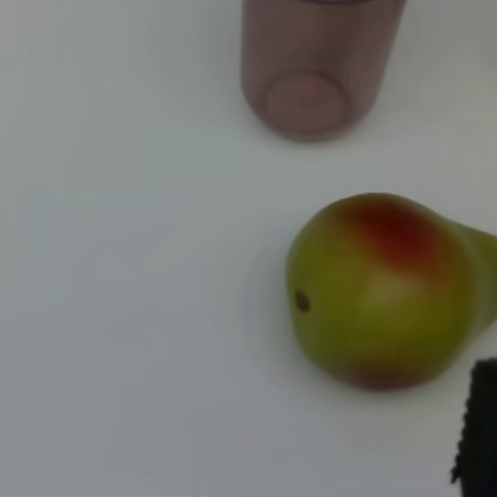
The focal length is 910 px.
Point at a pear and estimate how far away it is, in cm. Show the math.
Position in the image: (393, 292)
Edge pixels: (288, 253), (477, 332)
Span in pixels = √((477 - 288)² + (332 - 253)²) = 205 px
Actual span ≈ 6.2 cm
Distance = focal length × actual span / span in pixels = 910 × 6.2 / 205 = 27.5 cm
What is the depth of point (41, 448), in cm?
30.7
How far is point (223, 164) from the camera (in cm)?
36.7
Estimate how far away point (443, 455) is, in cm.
30.2
